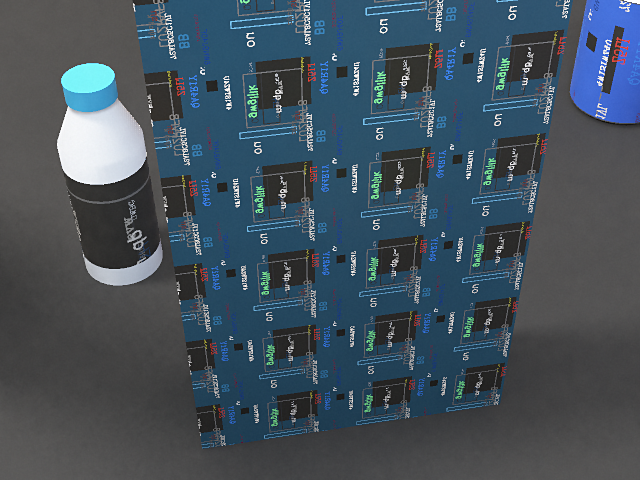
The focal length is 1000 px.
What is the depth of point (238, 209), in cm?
44.1
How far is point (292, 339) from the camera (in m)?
0.506
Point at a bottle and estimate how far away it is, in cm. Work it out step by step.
Position in the image: (108, 179)
Opposite edges: (66, 182), (148, 165)
Apparent size = √((148 - 66)² + (182 - 165)²) = 84 px
Physical size ≈ 4.9 cm
Depth = focal length × physical size / apparent size = 1000 × 4.9 / 84 = 58.3 cm
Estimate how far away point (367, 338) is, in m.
0.515
